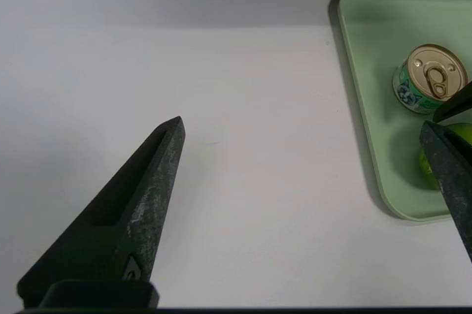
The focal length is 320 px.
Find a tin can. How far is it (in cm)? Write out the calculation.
Pixel: (431, 76)
Endpoints: (399, 100), (454, 55)
Apparent span = √((454 - 399)² + (100 - 55)²) = 71 px
Actual span ≈ 7.4 cm
Depth = focal length × actual span / apparent span = 320 × 7.4 / 71 = 33.4 cm
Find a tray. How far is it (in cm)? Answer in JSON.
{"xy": [393, 19], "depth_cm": 37.7}
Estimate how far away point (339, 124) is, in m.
0.317
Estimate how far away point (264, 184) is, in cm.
28.2
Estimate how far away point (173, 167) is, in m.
0.112
